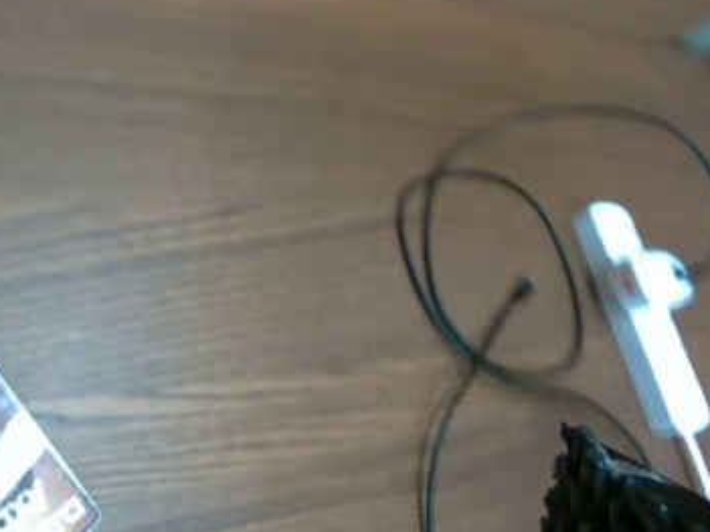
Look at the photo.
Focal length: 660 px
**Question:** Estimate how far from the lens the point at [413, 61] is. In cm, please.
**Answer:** 62.6 centimeters.

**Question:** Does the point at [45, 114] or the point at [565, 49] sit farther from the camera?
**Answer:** The point at [565, 49].

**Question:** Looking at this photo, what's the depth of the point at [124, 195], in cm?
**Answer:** 41.0 centimeters.

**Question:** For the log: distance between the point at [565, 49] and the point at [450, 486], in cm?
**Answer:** 53.2 centimeters.

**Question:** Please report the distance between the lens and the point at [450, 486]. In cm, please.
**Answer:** 48.1 centimeters.

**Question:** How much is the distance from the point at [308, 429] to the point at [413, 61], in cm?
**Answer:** 36.6 centimeters.

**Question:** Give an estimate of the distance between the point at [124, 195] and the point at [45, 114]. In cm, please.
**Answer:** 7.3 centimeters.

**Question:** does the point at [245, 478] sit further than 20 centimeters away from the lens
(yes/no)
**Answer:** Yes.

